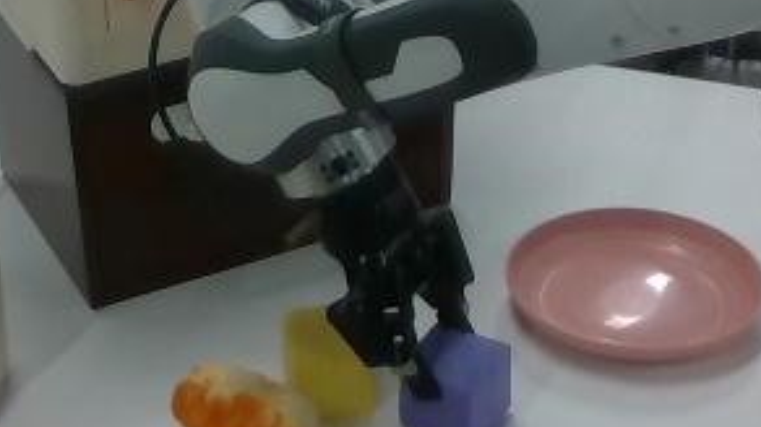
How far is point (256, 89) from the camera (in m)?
0.93
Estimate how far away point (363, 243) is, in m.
1.09
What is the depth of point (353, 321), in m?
1.09
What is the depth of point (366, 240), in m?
1.09
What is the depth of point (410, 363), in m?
1.12
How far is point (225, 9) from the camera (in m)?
1.05
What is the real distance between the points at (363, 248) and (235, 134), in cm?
18.9
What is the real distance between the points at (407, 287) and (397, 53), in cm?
30.6
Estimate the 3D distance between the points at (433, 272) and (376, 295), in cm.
5.6
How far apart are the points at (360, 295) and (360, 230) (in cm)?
4.7
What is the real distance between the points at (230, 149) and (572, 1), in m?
0.25
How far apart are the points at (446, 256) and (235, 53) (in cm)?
31.6
